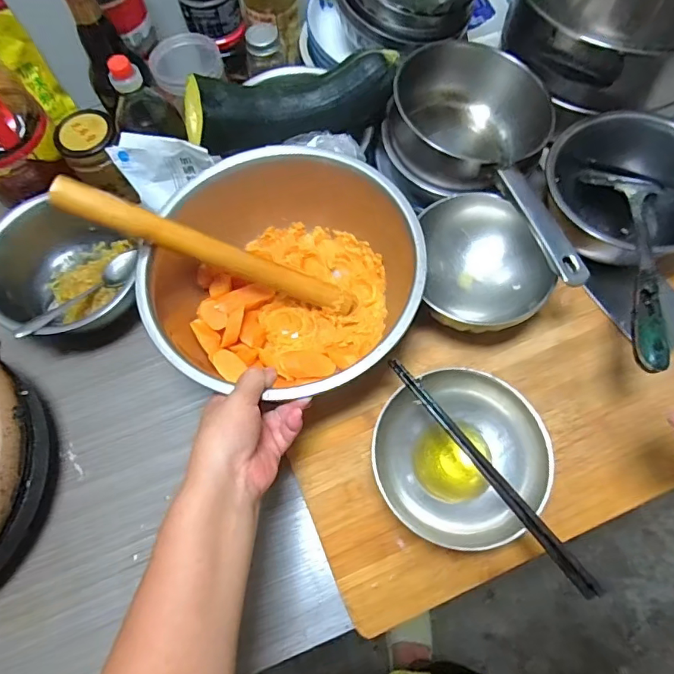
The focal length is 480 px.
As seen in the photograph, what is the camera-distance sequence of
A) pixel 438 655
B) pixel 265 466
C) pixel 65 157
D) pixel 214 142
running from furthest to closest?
pixel 438 655 → pixel 65 157 → pixel 214 142 → pixel 265 466

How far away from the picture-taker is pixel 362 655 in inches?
43.88

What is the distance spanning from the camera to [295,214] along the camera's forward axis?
56.6 centimetres

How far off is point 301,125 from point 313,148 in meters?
0.05

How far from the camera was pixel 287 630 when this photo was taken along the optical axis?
0.45 m

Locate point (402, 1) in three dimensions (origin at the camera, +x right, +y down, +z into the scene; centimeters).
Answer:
(7.3, -37.6, 53.5)

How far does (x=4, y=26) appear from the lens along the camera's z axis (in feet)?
1.83

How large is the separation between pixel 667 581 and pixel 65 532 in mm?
1280

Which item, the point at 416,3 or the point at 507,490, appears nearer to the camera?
the point at 507,490

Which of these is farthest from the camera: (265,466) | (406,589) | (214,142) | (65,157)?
(65,157)

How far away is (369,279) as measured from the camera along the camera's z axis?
54.1 cm

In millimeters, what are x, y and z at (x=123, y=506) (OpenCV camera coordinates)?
(-227, 181, 510)

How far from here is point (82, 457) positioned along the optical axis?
51.8 centimetres

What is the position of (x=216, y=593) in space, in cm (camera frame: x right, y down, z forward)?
(-7.7, 16.4, 30.5)

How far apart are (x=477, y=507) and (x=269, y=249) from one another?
36.0 cm

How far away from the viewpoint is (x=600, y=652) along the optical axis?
1108 millimetres

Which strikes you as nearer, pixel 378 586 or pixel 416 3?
pixel 378 586

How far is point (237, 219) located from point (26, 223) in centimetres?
24.8

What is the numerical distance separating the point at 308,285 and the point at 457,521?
0.27 m

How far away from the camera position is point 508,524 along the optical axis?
390mm

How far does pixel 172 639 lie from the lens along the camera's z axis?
0.28m

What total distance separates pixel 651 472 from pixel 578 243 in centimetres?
25.9
